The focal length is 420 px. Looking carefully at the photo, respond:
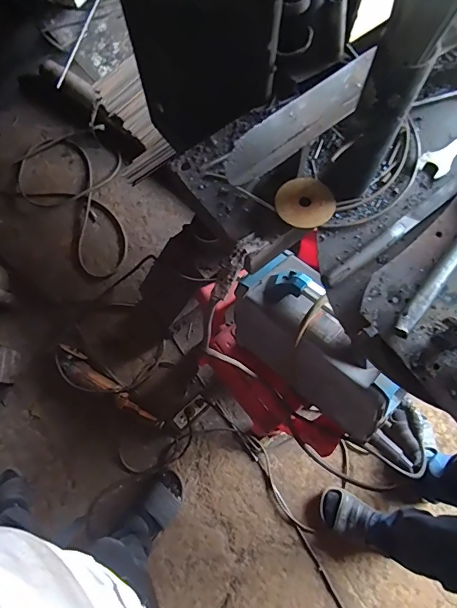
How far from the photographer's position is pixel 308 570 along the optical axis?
1.153 metres

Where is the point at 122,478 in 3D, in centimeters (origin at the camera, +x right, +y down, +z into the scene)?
(-31.0, 50.8, 122.6)

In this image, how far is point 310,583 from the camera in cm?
114.2

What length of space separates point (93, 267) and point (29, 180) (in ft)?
1.337

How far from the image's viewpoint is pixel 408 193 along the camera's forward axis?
1.799 feet

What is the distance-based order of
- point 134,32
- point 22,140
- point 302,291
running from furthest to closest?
point 22,140 → point 302,291 → point 134,32

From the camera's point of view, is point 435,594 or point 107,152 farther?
point 107,152

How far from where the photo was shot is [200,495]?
120.7cm

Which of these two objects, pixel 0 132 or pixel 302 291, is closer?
pixel 302 291

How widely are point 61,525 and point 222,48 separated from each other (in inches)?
48.26

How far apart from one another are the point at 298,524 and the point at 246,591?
22.4 cm

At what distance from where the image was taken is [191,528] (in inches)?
46.48

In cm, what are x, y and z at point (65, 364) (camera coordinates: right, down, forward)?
(-47.9, 17.9, 123.7)

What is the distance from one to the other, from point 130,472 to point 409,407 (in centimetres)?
79.0

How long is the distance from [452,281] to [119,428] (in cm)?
105.3

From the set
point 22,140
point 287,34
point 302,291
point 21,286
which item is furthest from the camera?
point 22,140

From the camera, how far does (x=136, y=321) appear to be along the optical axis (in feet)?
4.361

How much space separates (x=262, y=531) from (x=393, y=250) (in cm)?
96.7

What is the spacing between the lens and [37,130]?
4.897ft

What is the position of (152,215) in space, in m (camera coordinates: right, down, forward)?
(-0.254, -0.296, 1.411)

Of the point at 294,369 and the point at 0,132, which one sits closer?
the point at 294,369

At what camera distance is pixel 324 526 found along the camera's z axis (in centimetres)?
118.3

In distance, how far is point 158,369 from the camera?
1.285 m
